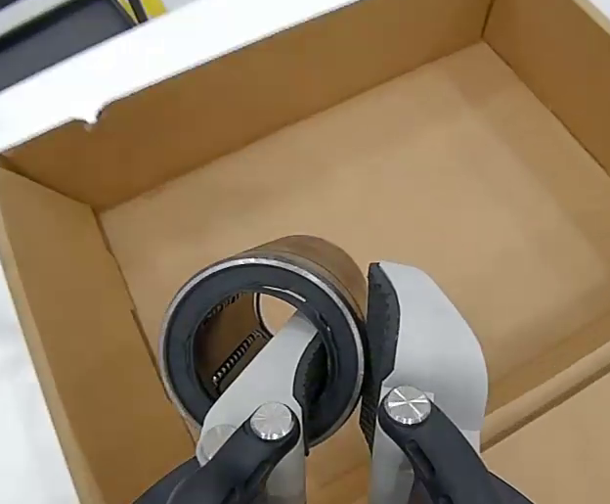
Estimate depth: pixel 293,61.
As far as I can tell, pixel 293,61 is 0.273 meters from the camera.
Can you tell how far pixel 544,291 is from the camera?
Seen from the camera, pixel 544,291 lies at a depth of 0.244 meters.
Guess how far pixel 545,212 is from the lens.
Pixel 545,212 lies at roughly 0.263 meters from the camera.
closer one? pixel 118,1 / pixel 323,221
When pixel 118,1 and pixel 323,221 are compared by distance to the camera, the closer is pixel 323,221.
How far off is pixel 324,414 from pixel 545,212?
Measured in 3D, the distance from pixel 545,212 to pixel 324,414 is 0.215 meters.
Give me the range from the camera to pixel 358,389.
Pixel 358,389 has a depth from the camera of 0.105 meters.
